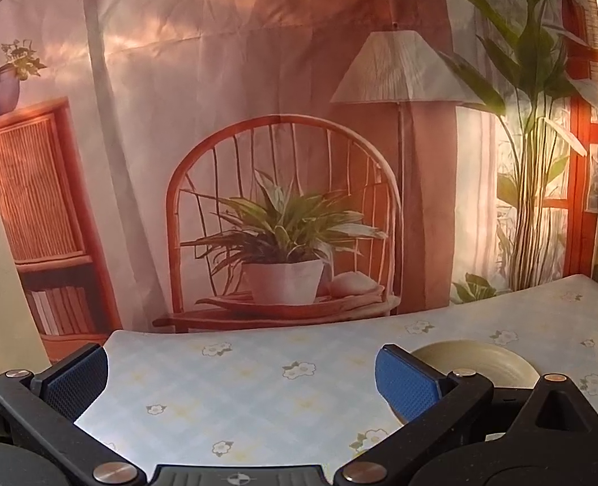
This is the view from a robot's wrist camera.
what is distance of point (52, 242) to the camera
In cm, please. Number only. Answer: 68.1
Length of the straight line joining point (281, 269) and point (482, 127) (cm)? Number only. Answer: 44.9
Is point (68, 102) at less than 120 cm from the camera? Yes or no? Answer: yes
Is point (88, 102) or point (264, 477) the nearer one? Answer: point (264, 477)
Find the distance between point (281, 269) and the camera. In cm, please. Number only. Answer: 74.6
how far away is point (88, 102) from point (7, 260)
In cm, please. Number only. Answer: 49.1
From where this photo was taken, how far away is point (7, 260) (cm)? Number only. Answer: 82.5
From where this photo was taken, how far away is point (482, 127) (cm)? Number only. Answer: 69.7
